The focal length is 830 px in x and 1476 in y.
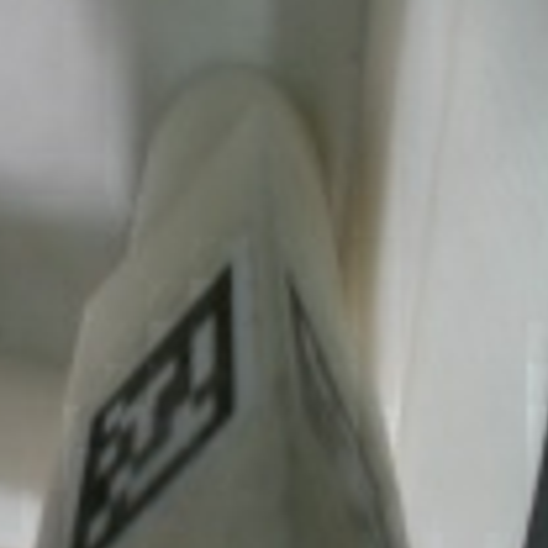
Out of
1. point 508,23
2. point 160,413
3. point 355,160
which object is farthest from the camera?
point 355,160

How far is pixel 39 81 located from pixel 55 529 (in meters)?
0.063

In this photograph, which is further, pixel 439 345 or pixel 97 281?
pixel 97 281

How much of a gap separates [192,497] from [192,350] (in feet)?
0.058

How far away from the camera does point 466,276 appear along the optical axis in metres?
0.119

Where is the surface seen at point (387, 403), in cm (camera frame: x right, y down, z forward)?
(1.6, 1.1, 12.4)

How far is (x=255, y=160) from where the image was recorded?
111 mm

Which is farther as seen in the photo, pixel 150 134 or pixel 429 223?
pixel 150 134

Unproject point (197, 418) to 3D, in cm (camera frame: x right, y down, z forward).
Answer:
(-0.7, 0.8, 7.9)

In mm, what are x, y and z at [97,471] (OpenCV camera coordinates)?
(-19, 12, 86)

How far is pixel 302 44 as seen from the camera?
13.8 centimetres

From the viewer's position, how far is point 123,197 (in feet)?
0.465

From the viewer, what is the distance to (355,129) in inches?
5.43

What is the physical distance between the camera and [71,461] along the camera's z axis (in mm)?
92

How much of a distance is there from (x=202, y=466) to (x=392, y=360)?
55 mm

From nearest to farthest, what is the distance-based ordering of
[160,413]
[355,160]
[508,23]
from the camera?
[160,413], [508,23], [355,160]

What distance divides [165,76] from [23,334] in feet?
0.124

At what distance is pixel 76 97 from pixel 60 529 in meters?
0.063

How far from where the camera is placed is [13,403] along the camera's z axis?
0.141 meters

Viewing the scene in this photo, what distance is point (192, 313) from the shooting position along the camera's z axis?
9.4cm

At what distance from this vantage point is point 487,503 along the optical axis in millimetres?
127

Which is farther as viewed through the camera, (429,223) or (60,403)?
(60,403)

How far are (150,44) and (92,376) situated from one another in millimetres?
45
